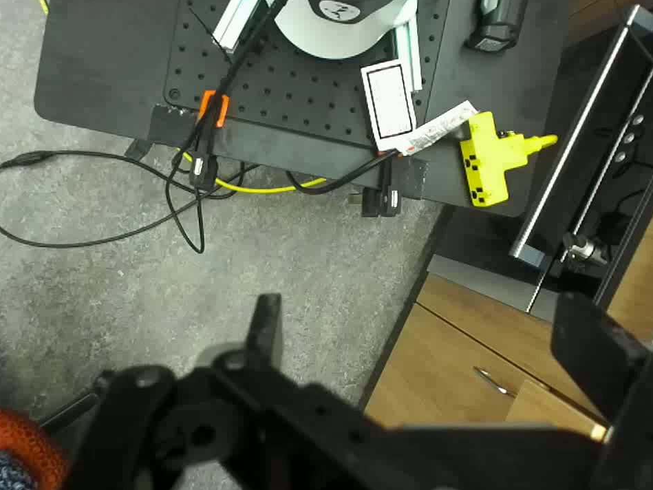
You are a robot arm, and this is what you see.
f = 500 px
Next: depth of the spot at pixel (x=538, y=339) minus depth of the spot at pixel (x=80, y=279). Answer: -0.546 m.
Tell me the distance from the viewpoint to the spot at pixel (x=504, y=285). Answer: 0.897 m.
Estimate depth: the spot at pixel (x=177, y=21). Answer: 0.583 m.
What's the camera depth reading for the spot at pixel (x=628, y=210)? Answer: 0.727 m.
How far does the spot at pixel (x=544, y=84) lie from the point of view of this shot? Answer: 0.642 m.
